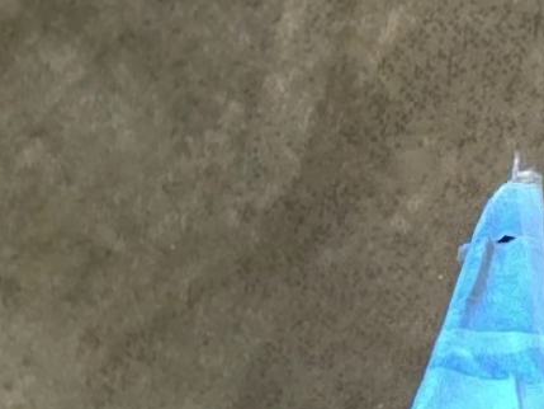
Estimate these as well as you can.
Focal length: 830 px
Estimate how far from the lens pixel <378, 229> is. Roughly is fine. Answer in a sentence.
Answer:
Pixel <378, 229> appears at a camera distance of 0.56 m.
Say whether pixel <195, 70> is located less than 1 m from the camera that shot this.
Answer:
yes
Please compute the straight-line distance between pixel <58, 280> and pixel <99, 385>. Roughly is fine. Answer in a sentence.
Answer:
The straight-line distance between pixel <58, 280> and pixel <99, 385> is 0.08 m.
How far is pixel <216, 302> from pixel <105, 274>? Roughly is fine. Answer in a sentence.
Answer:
Pixel <105, 274> lies at a distance from pixel <216, 302> of about 0.08 m.
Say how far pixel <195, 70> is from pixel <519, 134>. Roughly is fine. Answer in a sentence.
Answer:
The distance of pixel <195, 70> from pixel <519, 134> is about 0.22 m.
